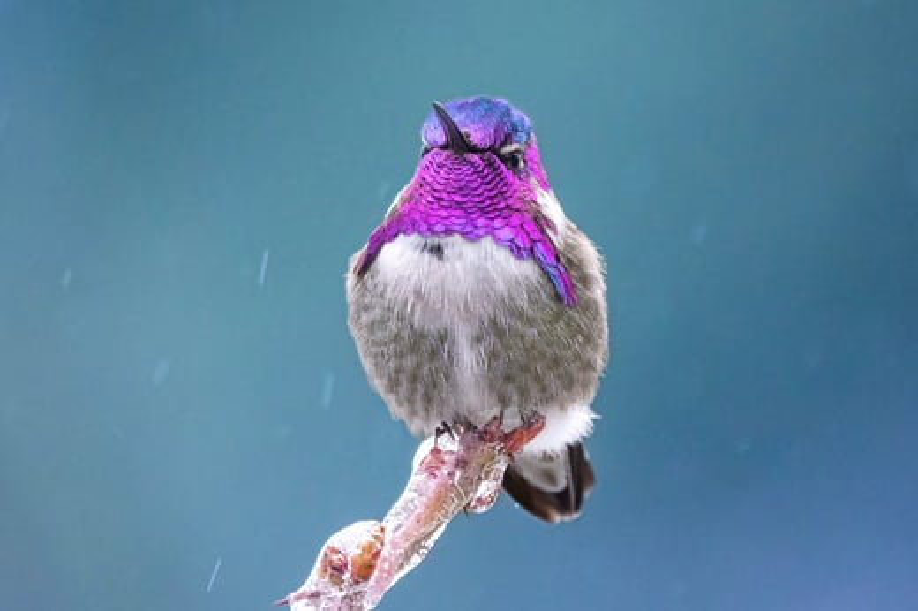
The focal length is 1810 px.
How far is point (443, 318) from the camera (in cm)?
26.3
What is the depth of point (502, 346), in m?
0.264
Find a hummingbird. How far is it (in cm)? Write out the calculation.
Location: (488, 302)
Endpoints: (438, 105), (541, 518)
Size in the image = √((541 - 438)² + (518 - 105)²) = 426 px
Physical size ≈ 6.2 cm
Depth = focal length · physical size / size in the image = 1810 · 6.2 / 426 = 26.3 cm
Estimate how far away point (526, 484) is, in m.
0.310
